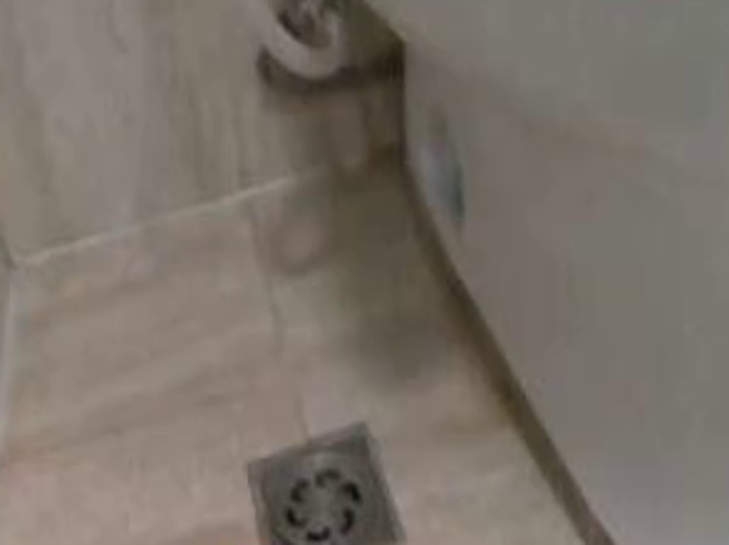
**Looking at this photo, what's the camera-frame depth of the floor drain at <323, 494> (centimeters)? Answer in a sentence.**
Measured from the camera, the floor drain at <323, 494> is 55.1 cm away.

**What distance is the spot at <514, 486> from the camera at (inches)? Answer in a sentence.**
In camera coordinates, the spot at <514, 486> has a depth of 21.7 in.

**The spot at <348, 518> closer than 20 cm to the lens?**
Nope

